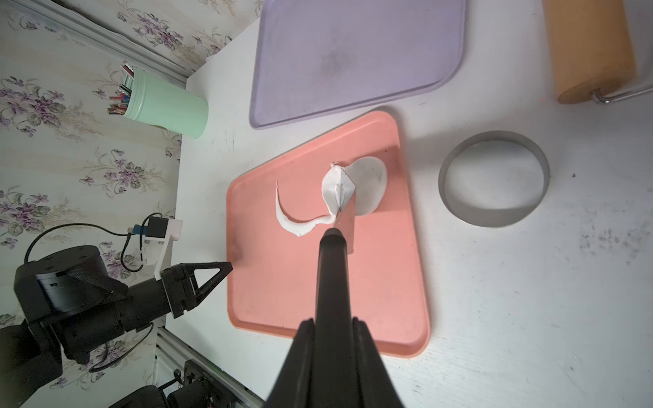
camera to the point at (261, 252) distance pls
Roughly 0.417 metres.
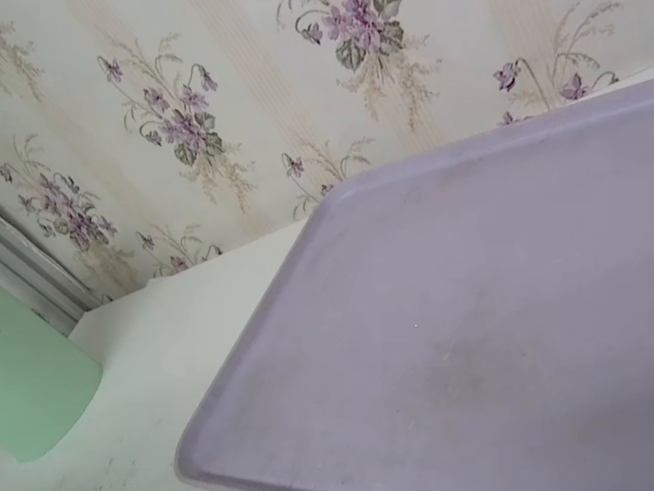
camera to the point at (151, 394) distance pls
Roughly 0.486 metres.
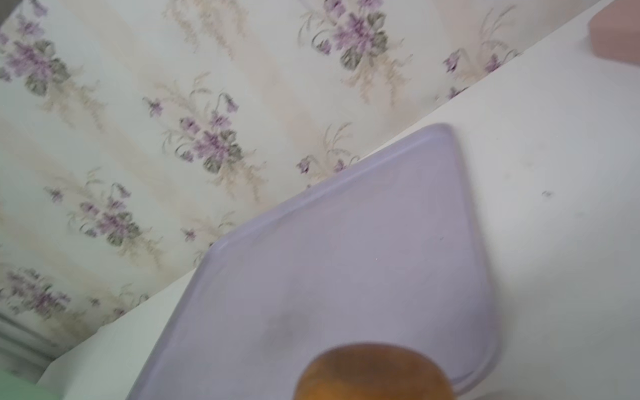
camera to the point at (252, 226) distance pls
Roughly 0.490 metres.
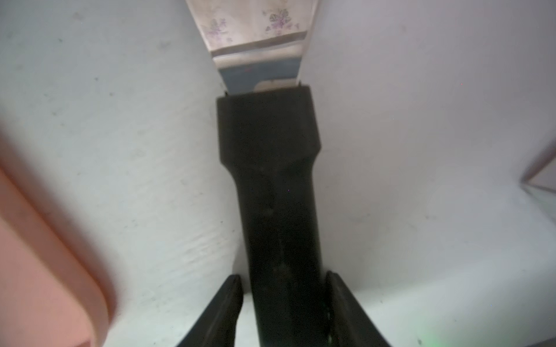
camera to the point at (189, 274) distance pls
Roughly 0.088 metres.
